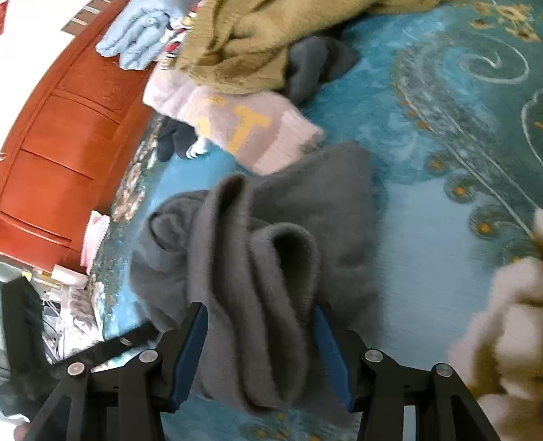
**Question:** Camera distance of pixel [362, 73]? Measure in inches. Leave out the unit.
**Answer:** 8.7

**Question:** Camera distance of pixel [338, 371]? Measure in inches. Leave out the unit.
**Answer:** 2.8

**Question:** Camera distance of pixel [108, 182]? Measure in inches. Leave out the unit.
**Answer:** 33.6

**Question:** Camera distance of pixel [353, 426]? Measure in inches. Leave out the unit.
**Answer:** 4.2

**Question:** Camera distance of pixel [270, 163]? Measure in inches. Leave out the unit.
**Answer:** 9.7

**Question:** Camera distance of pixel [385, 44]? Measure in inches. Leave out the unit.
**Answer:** 8.4

